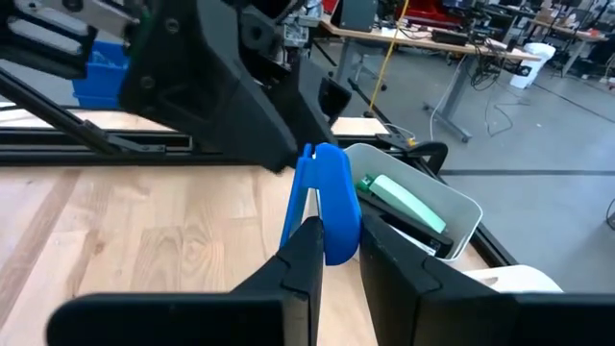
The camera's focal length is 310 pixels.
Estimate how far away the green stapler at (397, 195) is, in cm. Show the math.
True size ≈ 12.4 cm
Edges: (363, 177), (444, 222)
Size in the image = sqrt((444 - 363)^2 + (222 - 177)^2) = 93 px
Distance = focal length * true size / size in the image = 310 * 12.4 / 93 = 41.3 cm
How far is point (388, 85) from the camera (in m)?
3.889
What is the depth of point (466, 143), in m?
2.897
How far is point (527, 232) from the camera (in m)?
1.990
